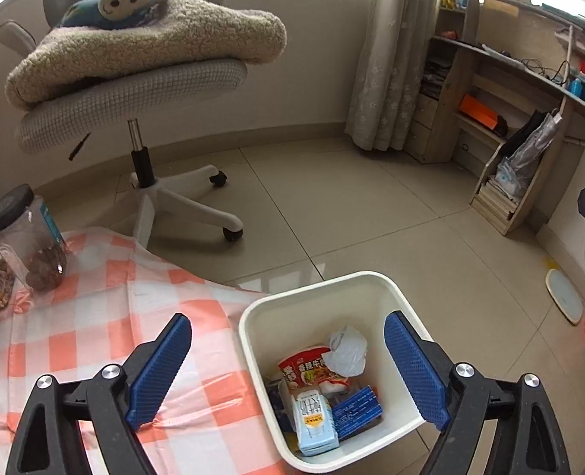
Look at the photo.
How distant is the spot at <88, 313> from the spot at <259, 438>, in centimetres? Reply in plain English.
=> The Euclidean distance from the spot at <259, 438> to the spot at <88, 313> measures 28.2 cm.
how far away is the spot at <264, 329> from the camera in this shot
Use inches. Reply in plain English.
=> The camera is separated from the spot at <264, 329> by 13.9 in.
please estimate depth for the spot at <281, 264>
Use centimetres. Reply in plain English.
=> From the viewpoint of this photo, the spot at <281, 264> is 72.7 cm away.
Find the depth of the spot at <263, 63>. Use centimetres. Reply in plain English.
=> The range from the camera to the spot at <263, 63> is 48.3 cm.
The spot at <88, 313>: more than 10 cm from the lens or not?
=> yes
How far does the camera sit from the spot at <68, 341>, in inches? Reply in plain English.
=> From where the picture was taken, the spot at <68, 341> is about 9.7 in away.
